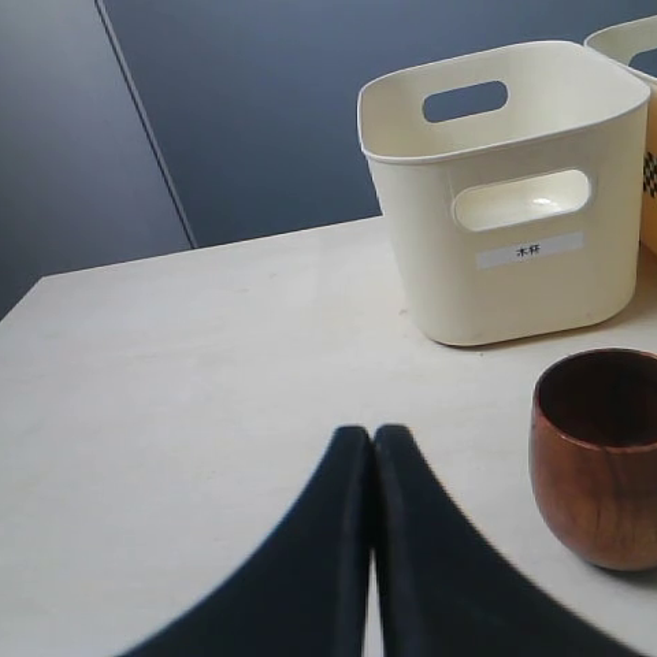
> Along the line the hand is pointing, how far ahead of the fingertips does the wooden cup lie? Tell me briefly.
127 millimetres forward.
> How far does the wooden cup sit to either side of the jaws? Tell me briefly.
Roughly 101 millimetres right for the wooden cup.
